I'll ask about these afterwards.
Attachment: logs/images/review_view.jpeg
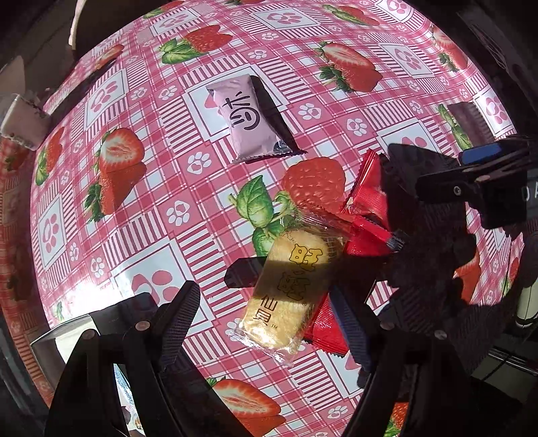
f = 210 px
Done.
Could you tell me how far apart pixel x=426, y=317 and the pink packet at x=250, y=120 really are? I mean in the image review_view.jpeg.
21.7 centimetres.

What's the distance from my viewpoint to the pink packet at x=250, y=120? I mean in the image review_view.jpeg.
12.9 centimetres.

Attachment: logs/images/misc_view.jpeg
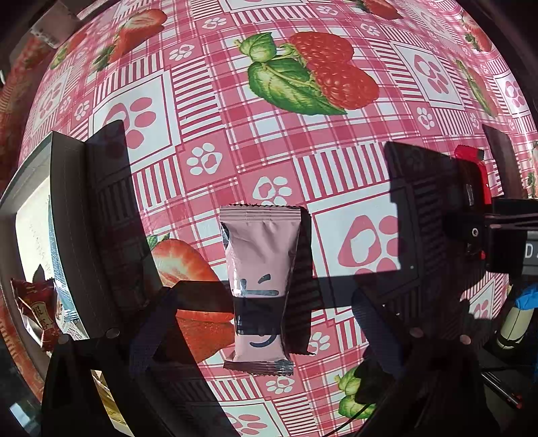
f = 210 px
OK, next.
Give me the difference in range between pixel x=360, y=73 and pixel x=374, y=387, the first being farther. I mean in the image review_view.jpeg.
10.9 centimetres.

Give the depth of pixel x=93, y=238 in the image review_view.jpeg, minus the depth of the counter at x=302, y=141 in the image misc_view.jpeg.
3.7 centimetres.

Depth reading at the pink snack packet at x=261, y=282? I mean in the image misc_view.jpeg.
9.3 centimetres.

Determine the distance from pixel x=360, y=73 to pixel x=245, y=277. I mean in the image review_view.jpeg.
22.2 centimetres.

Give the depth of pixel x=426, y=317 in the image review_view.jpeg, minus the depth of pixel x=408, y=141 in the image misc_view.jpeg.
2.6 centimetres.

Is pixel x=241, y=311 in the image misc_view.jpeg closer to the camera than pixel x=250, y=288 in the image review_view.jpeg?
Yes.

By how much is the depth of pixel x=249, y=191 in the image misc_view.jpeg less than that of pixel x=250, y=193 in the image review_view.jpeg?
3.6 centimetres.

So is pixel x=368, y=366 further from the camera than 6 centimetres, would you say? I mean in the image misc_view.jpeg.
Yes.

